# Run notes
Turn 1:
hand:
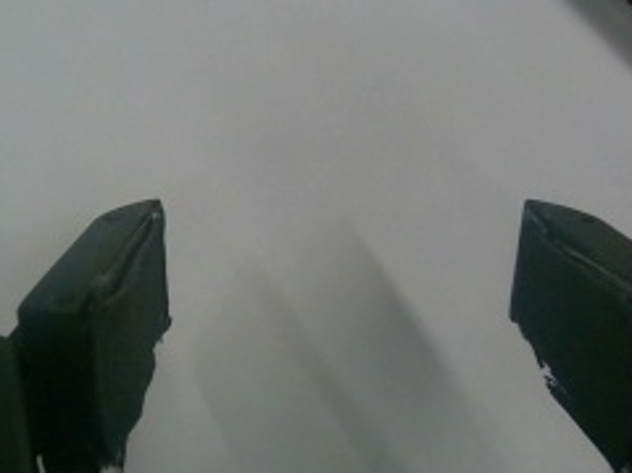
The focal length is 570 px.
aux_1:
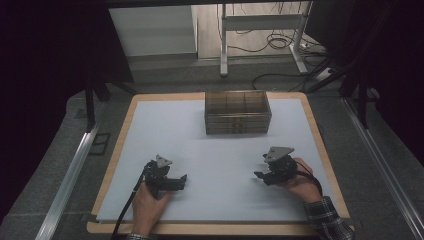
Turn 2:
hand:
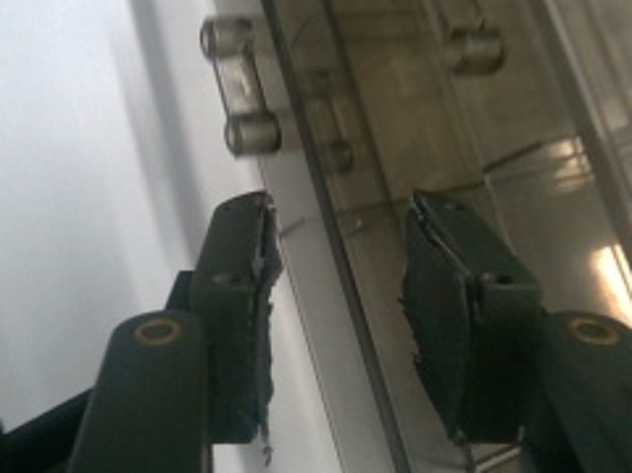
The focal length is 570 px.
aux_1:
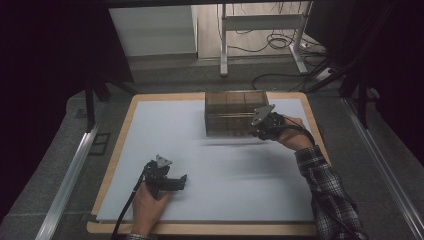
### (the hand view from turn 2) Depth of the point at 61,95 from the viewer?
The camera is separated from the point at 61,95 by 0.173 meters.

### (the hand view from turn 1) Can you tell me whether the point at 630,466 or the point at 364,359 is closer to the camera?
Depth-wise, of the point at 630,466 and the point at 364,359, the nearer is the point at 630,466.

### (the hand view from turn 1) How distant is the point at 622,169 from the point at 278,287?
As the crow flies, the point at 278,287 to the point at 622,169 is 0.108 meters.

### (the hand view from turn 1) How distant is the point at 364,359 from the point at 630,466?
Straight-line distance, the point at 630,466 to the point at 364,359: 0.066 meters.

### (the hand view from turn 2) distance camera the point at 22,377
The camera is separated from the point at 22,377 by 0.156 meters.

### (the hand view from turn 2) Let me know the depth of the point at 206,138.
The depth of the point at 206,138 is 0.189 meters.

